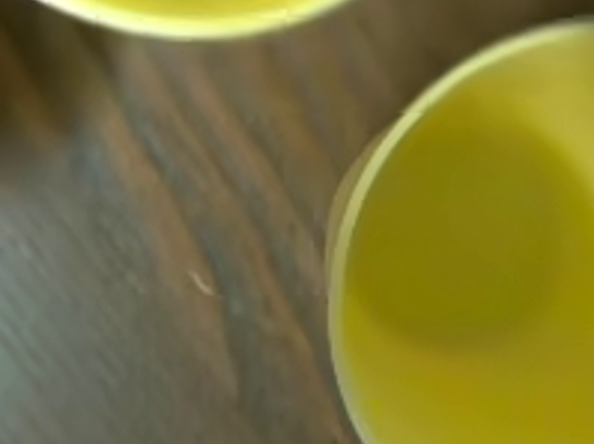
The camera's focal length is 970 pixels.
What distance separates point 458,46 from the camera?
[A] 37.6 centimetres
[B] 21.7 centimetres
-> B
Tell me the distance from the viewpoint to point 291,111.
[A] 15.3 centimetres
[B] 21.5 centimetres
[C] 30.2 centimetres
-> B
Point 496,126 is how far from point 291,111?
[A] 4.5 centimetres
[B] 6.5 centimetres
[C] 3.1 centimetres
-> A
What depth would a depth sensor at the camera report for point 73,323?
[A] 168.5 centimetres
[B] 84.6 centimetres
[C] 21.4 centimetres
[D] 42.5 centimetres
-> C
how far is it point 380,362 to point 231,347
[A] 5.7 centimetres
[B] 1.9 centimetres
[C] 3.3 centimetres
-> C
How much distance lies between point 111,356 and point 73,323, point to point?
-> 1.0 centimetres
Looking at this photo, what's the depth of point 111,356?
[A] 36.5 centimetres
[B] 62.0 centimetres
[C] 21.5 centimetres
-> C
